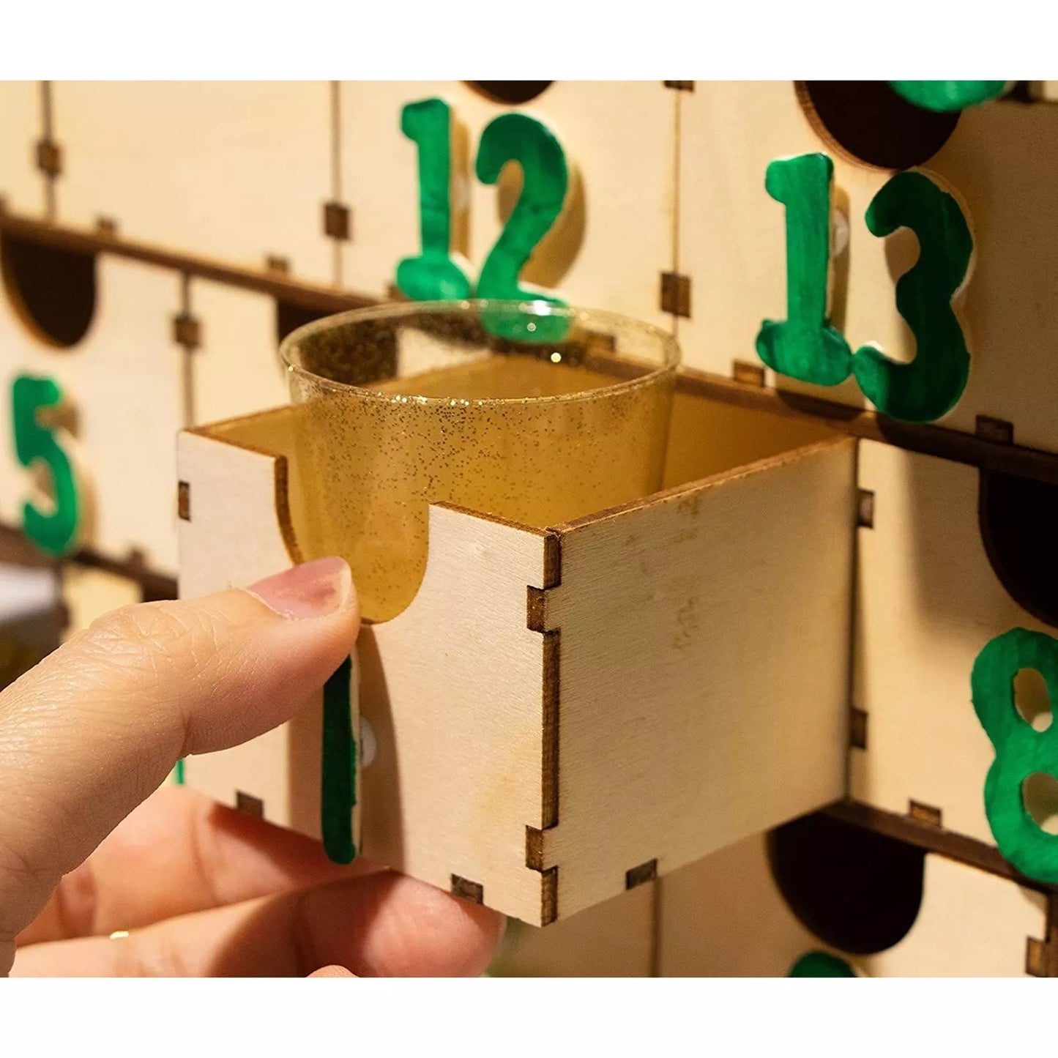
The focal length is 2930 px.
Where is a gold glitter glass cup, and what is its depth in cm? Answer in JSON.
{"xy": [468, 425], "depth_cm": 40.2}
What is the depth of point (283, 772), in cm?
43.0
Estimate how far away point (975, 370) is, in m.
0.408
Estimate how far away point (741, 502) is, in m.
0.408
